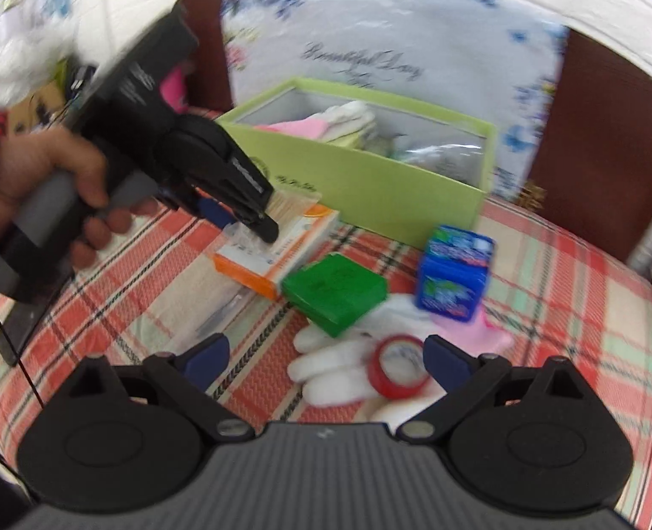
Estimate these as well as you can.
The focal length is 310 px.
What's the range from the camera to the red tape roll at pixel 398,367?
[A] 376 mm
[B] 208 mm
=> [B]
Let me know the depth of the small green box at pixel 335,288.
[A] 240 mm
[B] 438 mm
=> [A]
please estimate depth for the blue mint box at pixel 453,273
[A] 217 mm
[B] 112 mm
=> [A]
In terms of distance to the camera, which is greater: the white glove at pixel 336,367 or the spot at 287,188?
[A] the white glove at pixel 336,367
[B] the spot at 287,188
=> [B]
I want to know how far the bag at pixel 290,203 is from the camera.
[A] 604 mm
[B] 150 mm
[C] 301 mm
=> [C]
